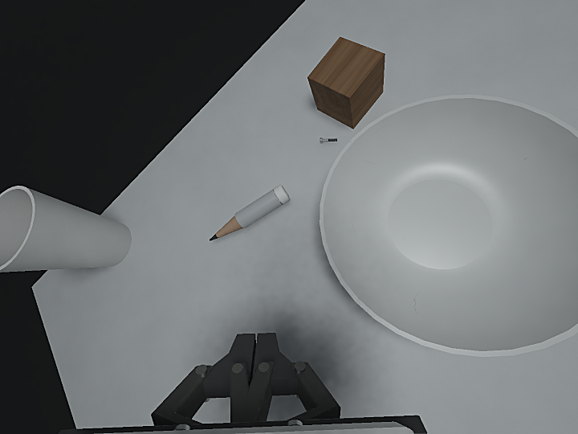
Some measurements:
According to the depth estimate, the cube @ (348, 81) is 21 centimetres from the camera.
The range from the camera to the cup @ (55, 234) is 22 centimetres.
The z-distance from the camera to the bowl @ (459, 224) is 20 centimetres.
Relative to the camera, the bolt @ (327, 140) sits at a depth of 25 centimetres.
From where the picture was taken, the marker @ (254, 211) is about 24 centimetres away.
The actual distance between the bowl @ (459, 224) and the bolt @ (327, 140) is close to 14 centimetres.
